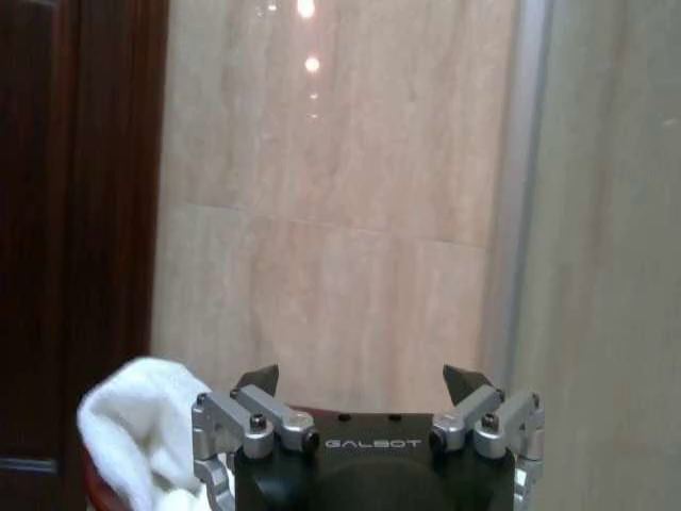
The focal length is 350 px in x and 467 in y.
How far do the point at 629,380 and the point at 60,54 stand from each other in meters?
1.04

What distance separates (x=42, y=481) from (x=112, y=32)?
0.60m

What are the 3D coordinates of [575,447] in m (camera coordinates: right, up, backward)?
(0.385, -0.234, -0.572)

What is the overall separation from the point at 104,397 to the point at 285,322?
23.7cm

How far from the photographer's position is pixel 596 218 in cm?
55.6

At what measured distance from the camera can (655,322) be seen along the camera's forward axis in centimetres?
56.8

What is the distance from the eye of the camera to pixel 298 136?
511 mm

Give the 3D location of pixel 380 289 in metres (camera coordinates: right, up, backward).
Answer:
(0.054, -0.031, -0.532)

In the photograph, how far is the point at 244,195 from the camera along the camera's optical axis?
509 mm

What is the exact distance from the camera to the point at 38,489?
1.977ft

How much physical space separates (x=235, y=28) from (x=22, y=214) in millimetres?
445

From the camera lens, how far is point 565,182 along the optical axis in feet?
1.80

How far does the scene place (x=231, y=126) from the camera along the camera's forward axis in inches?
19.78

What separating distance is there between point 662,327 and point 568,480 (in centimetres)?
24.7

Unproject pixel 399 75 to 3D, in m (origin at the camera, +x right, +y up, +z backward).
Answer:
(0.082, 0.212, -0.519)

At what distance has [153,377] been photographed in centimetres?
38.2

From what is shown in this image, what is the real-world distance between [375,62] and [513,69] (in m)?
0.21

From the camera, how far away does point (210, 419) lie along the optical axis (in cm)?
14.6
